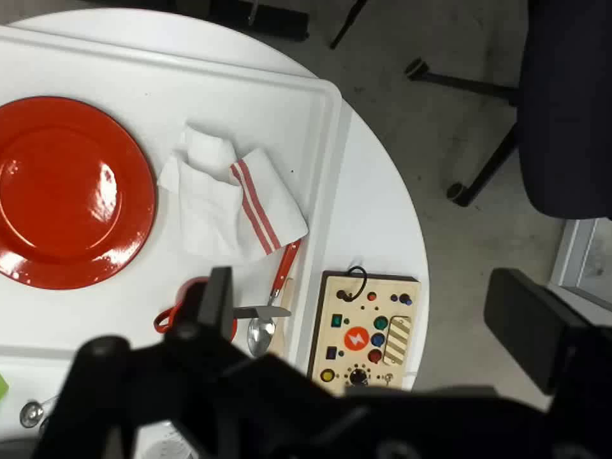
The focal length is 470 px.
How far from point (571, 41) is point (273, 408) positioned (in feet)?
3.355

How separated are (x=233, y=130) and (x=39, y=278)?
33.3 centimetres

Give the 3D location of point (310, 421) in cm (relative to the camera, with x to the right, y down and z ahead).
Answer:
(0.1, 3.3, 8.1)

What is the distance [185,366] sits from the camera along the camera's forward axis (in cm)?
10.3

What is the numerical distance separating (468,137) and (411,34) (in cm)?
34.9

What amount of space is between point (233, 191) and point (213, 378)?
0.495m

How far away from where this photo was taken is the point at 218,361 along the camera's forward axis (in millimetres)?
103

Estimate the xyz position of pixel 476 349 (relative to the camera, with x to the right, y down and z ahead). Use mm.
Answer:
(577, 410, 1647)

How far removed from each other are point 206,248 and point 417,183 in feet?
3.147

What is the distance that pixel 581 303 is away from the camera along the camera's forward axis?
1.493 m

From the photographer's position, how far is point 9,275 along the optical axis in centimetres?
59.9

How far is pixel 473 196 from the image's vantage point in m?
1.397

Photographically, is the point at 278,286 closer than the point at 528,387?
Yes

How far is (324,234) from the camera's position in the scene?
67.8 centimetres

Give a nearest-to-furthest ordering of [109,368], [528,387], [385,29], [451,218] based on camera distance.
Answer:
1. [109,368]
2. [385,29]
3. [451,218]
4. [528,387]

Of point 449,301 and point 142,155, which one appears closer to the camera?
point 142,155

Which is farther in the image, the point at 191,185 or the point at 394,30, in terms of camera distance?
the point at 394,30

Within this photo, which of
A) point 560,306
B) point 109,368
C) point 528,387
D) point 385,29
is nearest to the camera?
point 109,368

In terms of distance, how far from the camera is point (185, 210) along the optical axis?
617mm

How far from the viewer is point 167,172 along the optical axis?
2.040 feet

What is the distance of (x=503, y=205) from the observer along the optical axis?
1.529 m

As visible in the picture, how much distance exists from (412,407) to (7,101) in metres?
0.650

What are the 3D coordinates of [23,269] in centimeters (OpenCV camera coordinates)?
(-38.2, 5.4, 60.3)
